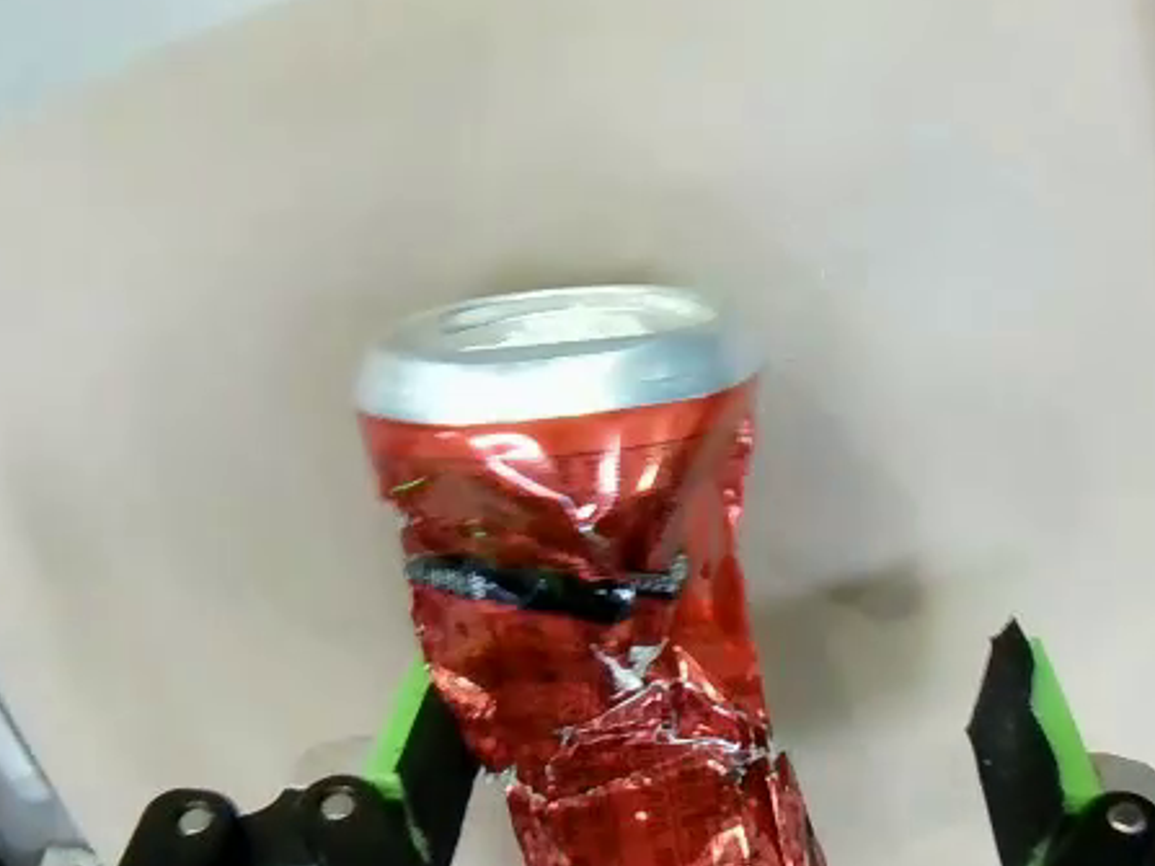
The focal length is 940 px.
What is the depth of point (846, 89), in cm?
13.6
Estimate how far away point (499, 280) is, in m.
0.14
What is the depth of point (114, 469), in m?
0.14
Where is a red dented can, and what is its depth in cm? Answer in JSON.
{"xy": [561, 433], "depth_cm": 10.3}
